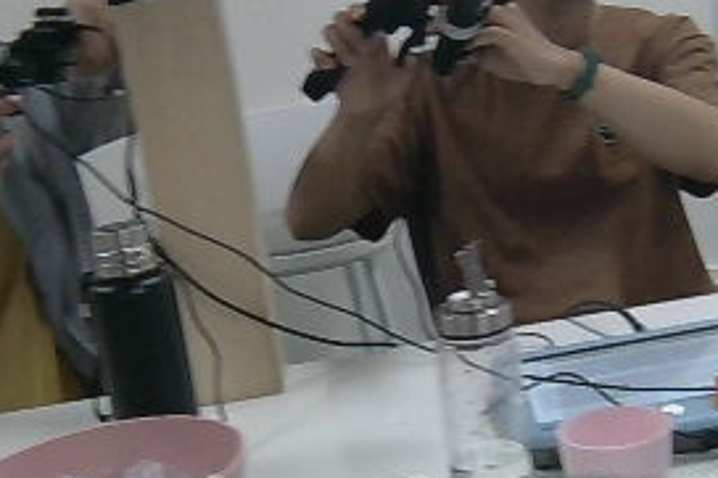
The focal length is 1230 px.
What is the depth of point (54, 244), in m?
1.465
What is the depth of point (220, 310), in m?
1.207
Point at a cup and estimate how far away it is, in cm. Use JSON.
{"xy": [621, 442], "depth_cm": 82.9}
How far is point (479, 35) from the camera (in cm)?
130.0
